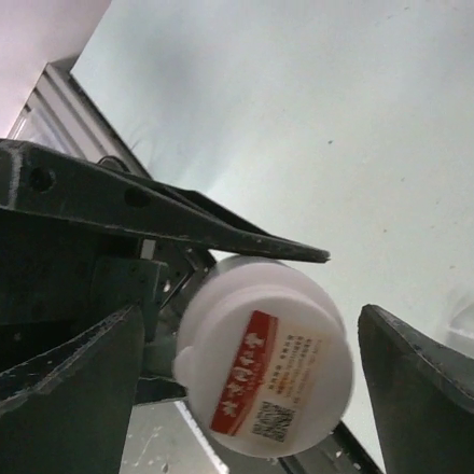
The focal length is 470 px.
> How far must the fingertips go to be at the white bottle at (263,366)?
The gap is 38 millimeters.
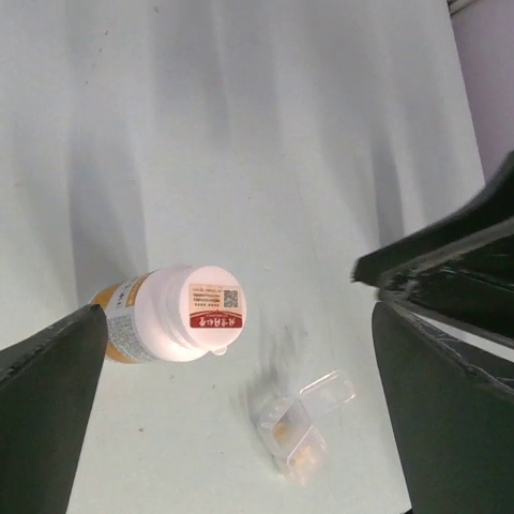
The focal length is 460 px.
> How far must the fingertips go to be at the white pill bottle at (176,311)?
The gap is 63 millimeters.
